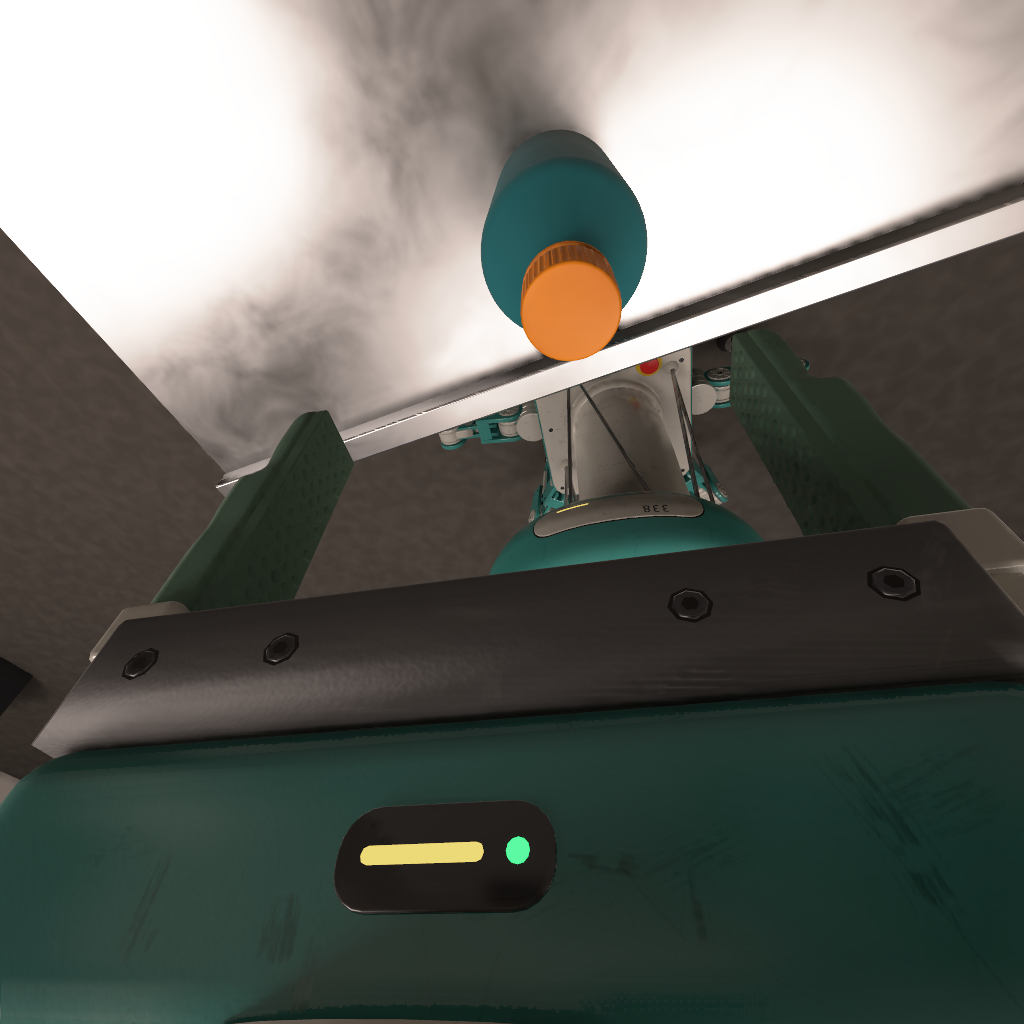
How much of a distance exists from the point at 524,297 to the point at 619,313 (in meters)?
0.030

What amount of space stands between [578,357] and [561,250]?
33mm

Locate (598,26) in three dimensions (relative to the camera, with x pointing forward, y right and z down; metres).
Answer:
(0.249, 0.041, -0.228)

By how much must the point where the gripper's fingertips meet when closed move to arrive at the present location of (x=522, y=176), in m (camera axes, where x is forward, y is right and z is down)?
(0.046, 0.000, -0.094)

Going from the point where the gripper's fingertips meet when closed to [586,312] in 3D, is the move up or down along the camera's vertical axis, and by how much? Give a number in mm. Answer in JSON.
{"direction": "up", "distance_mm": 32}

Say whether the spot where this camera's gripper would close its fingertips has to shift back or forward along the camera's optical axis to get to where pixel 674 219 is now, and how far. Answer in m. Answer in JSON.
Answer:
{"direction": "forward", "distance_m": 0.151}

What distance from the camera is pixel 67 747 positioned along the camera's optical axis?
0.064 metres

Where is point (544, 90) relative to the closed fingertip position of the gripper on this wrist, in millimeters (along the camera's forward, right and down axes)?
(116, 13, -181)

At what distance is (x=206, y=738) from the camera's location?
0.061m

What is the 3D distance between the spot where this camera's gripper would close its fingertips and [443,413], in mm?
226

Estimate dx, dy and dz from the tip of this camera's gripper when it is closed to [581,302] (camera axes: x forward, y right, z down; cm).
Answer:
(1.5, 1.8, -3.5)

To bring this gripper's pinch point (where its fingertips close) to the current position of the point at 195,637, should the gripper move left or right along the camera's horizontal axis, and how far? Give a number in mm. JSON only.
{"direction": "left", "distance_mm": 47}

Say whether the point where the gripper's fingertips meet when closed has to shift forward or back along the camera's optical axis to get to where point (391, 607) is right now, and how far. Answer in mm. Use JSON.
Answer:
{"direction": "back", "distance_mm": 81}

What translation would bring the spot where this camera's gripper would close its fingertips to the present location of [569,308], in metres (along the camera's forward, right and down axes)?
(0.016, 0.014, -0.033)

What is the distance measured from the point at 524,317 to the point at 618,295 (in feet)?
0.097

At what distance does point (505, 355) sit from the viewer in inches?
14.04

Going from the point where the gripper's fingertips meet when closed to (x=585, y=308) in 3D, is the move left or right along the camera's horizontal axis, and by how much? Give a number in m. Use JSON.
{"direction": "right", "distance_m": 0.019}

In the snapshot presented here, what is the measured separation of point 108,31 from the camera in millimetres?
257

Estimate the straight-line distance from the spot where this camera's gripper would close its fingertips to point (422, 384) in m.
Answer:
0.240

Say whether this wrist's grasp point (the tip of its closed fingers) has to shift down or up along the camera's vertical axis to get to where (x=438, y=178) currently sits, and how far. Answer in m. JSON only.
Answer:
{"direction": "up", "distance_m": 0.153}
